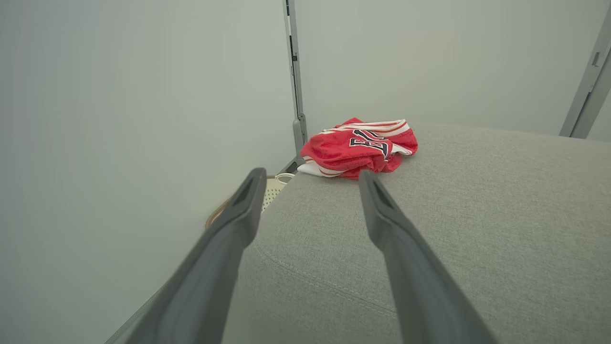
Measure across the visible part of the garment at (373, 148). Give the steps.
True size ≈ 19.5 cm
Edges: (304, 146), (415, 150)
Size in pixels = sqrt((415 - 304)^2 + (150 - 146)^2) = 111 px
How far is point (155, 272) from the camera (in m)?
0.52
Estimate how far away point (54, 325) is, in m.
0.36
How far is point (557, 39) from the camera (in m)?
0.63
